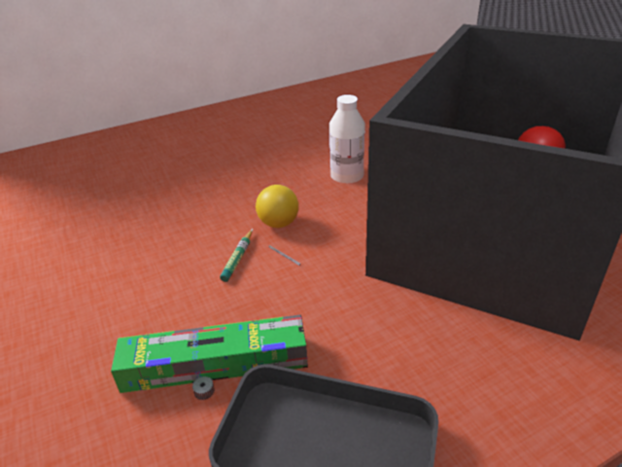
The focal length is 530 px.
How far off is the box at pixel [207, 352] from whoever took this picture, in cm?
55.4 cm
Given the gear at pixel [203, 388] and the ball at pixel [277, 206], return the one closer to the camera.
The gear
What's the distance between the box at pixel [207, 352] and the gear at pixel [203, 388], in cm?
3.7 cm
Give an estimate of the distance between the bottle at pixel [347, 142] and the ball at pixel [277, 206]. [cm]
17.5 cm
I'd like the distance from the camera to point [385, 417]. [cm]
52.2 cm
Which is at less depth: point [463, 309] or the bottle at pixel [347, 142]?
Point [463, 309]
